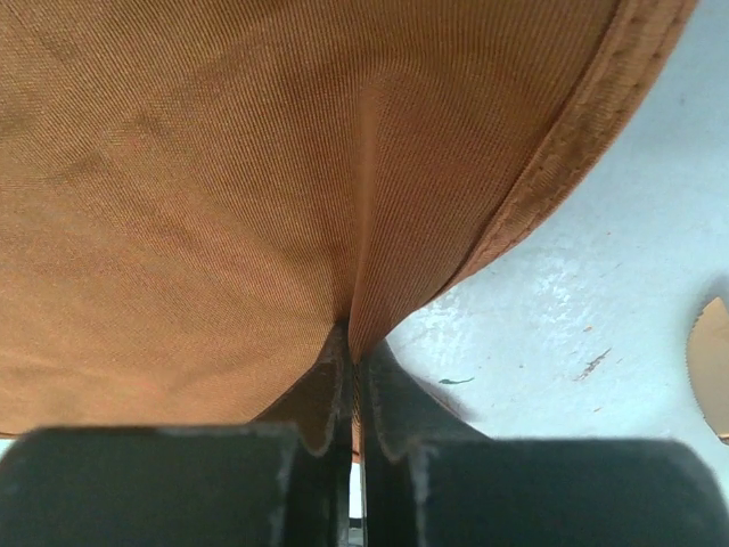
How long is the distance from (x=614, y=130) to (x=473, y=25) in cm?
3.3

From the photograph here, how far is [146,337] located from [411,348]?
0.09 m

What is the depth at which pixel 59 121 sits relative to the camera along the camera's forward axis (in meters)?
0.09

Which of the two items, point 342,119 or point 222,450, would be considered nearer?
point 222,450

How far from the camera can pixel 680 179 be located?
9.8 cm

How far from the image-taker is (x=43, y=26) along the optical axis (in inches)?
3.03

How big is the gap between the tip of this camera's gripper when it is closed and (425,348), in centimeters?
2.4

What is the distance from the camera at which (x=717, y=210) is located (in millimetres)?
104

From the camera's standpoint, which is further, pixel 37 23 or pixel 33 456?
pixel 37 23

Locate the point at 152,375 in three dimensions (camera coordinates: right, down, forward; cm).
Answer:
(-7.9, 3.8, 18.2)

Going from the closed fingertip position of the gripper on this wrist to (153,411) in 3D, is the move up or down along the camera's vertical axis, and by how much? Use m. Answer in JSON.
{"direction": "down", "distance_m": 0.044}

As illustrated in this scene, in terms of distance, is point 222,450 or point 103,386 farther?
point 103,386

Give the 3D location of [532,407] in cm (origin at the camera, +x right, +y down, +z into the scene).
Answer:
(6.6, 5.3, 19.3)

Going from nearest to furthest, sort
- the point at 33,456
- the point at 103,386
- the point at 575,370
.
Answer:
the point at 33,456 < the point at 575,370 < the point at 103,386

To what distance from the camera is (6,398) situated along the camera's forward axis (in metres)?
0.21

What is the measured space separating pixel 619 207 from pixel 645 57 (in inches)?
1.44

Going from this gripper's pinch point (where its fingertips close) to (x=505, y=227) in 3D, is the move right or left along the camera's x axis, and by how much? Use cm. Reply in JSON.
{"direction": "right", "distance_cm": 3.3}

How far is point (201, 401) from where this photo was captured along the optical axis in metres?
0.20

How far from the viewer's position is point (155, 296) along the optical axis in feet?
0.45

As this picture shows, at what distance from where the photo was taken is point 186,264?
125 millimetres

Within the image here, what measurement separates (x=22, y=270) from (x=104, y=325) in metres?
0.03

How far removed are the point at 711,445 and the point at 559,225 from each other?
179 millimetres

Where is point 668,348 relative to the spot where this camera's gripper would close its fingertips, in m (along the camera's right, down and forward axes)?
(0.096, 0.006, 0.002)

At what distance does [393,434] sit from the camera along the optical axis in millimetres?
70

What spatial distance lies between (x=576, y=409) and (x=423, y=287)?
0.355ft

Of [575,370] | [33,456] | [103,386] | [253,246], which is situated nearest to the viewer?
[33,456]

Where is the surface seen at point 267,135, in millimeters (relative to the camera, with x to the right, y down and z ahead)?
(-18, -26, 92)
